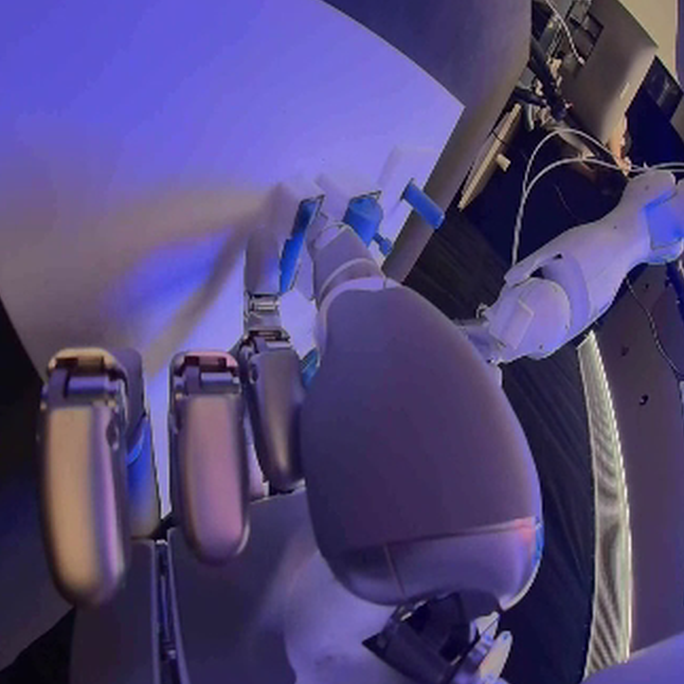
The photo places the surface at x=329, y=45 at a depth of 0.088 meters.
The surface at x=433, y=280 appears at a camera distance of 1.588 meters.
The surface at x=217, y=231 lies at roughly 0.104 meters from the camera.
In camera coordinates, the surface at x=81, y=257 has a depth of 0.060 meters.
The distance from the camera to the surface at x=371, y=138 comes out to 0.156 meters.
